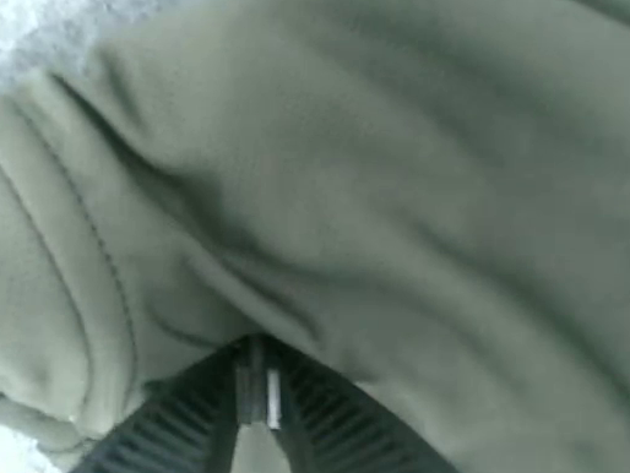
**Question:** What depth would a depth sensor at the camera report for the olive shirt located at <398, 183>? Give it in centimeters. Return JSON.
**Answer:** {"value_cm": 13.7}

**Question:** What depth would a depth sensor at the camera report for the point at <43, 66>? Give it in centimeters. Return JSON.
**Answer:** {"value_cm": 10.9}

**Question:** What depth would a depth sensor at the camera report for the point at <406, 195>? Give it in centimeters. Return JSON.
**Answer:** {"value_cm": 13.7}

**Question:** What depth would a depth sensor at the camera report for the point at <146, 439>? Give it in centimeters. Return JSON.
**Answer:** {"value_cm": 11.2}

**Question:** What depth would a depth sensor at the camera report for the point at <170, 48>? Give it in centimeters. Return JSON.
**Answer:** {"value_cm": 12.5}

